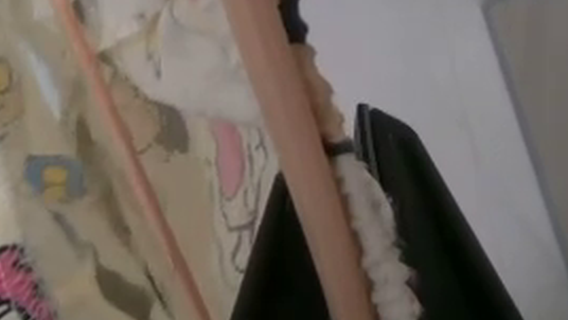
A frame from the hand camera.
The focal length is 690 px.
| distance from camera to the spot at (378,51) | 4.4 feet. |
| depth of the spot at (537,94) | 4.4 feet. |
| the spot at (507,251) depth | 4.3 feet. |
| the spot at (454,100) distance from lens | 4.5 feet. |
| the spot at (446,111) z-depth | 4.4 feet. |
